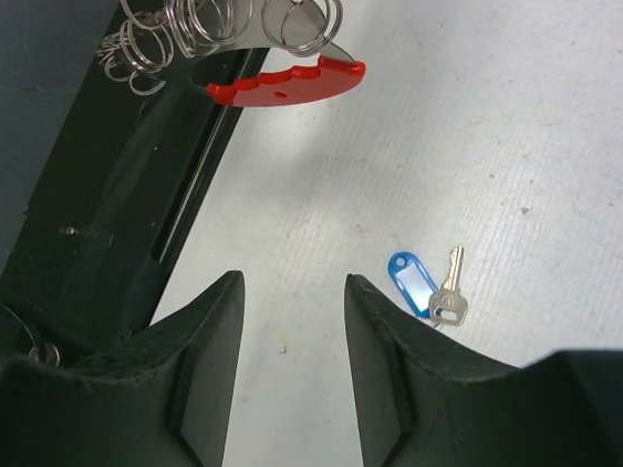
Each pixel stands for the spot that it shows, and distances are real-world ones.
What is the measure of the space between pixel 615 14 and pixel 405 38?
0.140 metres

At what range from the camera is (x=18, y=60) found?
403 mm

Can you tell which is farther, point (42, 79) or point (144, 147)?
point (42, 79)

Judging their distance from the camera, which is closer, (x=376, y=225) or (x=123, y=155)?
(x=376, y=225)

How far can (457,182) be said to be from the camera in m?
0.303

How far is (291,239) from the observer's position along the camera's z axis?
12.67 inches

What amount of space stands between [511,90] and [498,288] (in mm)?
138

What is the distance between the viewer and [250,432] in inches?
12.06

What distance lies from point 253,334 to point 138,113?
210mm

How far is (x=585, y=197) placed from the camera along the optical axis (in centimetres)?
28.5

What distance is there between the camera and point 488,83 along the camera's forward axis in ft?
1.014

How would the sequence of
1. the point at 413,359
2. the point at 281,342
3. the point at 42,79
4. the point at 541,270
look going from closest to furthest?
1. the point at 413,359
2. the point at 541,270
3. the point at 281,342
4. the point at 42,79

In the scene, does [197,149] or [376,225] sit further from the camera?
[197,149]

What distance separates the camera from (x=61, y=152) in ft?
1.233

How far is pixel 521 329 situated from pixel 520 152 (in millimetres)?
118

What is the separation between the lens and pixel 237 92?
0.653ft

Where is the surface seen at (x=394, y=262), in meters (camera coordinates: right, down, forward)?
(0.057, 0.020, 0.302)

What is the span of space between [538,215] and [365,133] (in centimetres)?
13.0

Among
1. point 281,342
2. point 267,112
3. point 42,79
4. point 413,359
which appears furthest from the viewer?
point 42,79

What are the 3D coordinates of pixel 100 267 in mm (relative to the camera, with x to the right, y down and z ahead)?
(-173, 28, 352)

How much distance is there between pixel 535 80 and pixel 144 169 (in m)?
0.303

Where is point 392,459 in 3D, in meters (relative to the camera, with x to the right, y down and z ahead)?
(0.014, 0.040, 0.078)

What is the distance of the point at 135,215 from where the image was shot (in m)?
0.352
